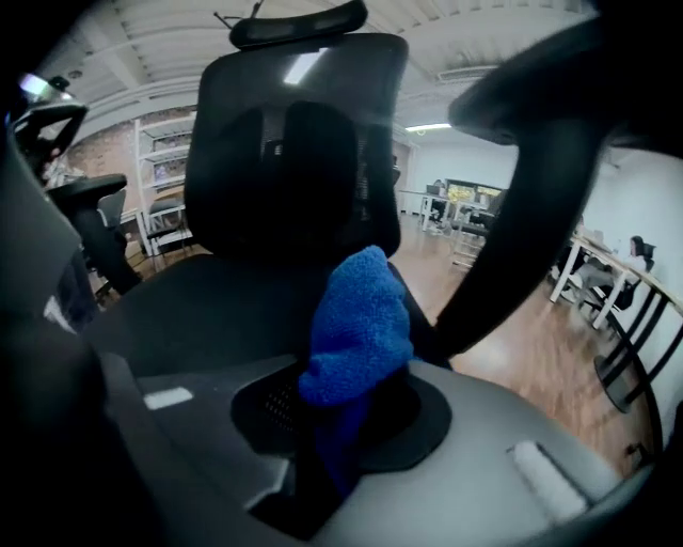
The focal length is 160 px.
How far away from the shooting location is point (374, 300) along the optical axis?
3.27 inches

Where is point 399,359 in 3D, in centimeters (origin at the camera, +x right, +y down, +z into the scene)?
(2.9, 4.5, 7.6)

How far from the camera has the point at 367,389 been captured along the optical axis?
0.231 ft

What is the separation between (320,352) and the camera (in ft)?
0.273

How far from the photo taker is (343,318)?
8.3 centimetres

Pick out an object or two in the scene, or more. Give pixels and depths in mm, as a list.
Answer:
- bunched blue terry cloth [359,322]: 80 mm

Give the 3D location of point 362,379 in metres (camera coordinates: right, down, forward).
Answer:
(0.009, 0.053, 0.070)

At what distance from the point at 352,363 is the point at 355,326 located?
19 millimetres

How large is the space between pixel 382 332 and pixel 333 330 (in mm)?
26

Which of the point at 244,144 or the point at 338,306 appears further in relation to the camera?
the point at 244,144

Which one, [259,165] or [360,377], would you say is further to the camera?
[259,165]

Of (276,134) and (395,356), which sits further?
(276,134)

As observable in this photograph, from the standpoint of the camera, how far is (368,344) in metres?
0.076

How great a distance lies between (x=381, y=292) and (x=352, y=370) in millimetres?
42

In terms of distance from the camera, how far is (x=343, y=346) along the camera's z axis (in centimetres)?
7.9

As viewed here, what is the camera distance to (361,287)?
0.284 feet

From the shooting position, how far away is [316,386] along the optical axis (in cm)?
7.2

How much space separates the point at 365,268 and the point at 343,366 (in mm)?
53
